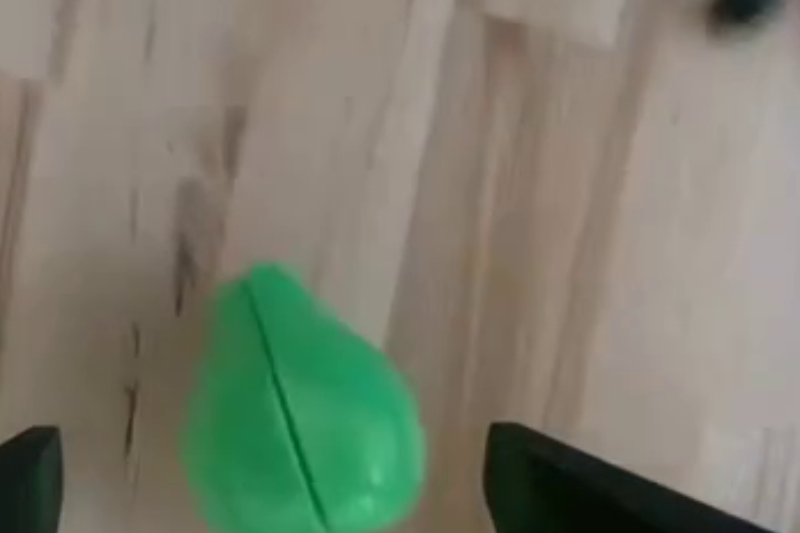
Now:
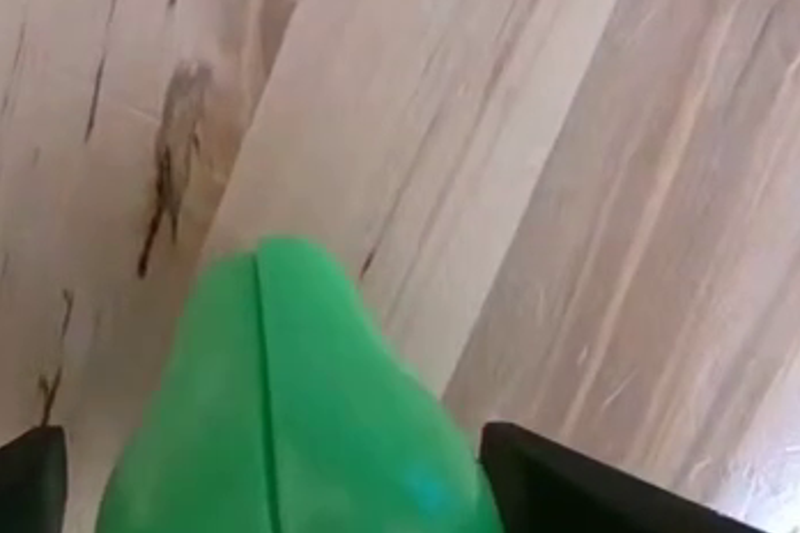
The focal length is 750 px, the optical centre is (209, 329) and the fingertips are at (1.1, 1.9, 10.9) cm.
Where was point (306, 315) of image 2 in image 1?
[281, 303]
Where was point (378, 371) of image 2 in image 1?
[336, 330]
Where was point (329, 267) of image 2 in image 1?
[292, 280]
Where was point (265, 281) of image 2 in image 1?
[254, 291]
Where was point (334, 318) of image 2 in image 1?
[298, 301]
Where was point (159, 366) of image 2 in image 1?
[199, 367]
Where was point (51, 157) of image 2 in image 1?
[112, 247]
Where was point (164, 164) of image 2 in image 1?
[181, 240]
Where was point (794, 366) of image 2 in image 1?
[604, 307]
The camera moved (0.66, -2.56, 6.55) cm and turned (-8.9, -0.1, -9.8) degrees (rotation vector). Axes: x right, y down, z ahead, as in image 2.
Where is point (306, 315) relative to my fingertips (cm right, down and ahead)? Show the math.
Match in image 1: (281, 303)
Lens distortion: small
With the camera's turn undone = (281, 303) rotated by (8.9, 0.1, 9.8) degrees = (297, 198)
Disparity in y = 198 - 315 = -117 px
Pixels from centre = 198 - 329 = -131 px
Depth = (focal length · move down - pixels from centre · move ahead) / disparity = (750 · (-2.56) - (-131) · 6.55) / (-117) = (-1920 - (-858.05)) / (-117) = -1061.95 / (-117) = 9.1 cm
Right of the camera = (x - centre x) · depth / focal length = (306 - 209) · 9.1 / 750 = 1.2 cm
Down from the camera = (y - centre y) · depth / focal length = (315 - 329) · 9.1 / 750 = -0.2 cm
Offset = (right, down, depth) - fingertips = (1.2, -0.2, 9.1) - (1.1, 1.9, 10.9) = (0.1, -2.1, -1.8) cm
Would the fingertips close on that exact spot? no
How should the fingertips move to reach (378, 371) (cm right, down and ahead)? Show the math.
Match in image 1: (336, 330)
Lens distortion: small
With the camera's turn undone = (336, 330) rotated by (8.9, 0.1, 9.8) degrees = (347, 235)
Disparity in y = 235 - 371 = -136 px
Pixels from centre = 235 - 329 = -94 px
Depth = (focal length · move down - pixels from centre · move ahead) / disparity = (750 · (-2.56) - (-94) · 6.55) / (-136) = (-1920 - (-615.7)) / (-136) = -1304.3 / (-136) = 9.6 cm
Right of the camera = (x - centre x) · depth / focal length = (378 - 209) · 9.6 / 750 = 2.2 cm
Down from the camera = (y - centre y) · depth / focal length = (371 - 329) · 9.6 / 750 = 0.5 cm
Offset = (right, down, depth) - fingertips = (2.2, 0.5, 9.6) - (1.1, 1.9, 10.9) = (1.1, -1.4, -1.3) cm
Would the fingertips close on that exact spot? maybe
